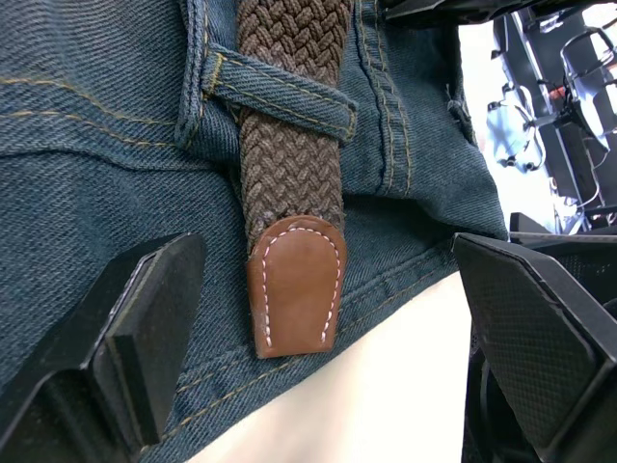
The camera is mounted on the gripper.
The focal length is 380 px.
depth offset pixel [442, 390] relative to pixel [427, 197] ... 0.026 m.
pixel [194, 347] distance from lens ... 0.095 m.
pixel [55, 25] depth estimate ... 0.081 m.
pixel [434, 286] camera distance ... 0.173 m.
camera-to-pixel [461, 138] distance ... 0.170 m.
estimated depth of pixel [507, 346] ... 0.076 m.
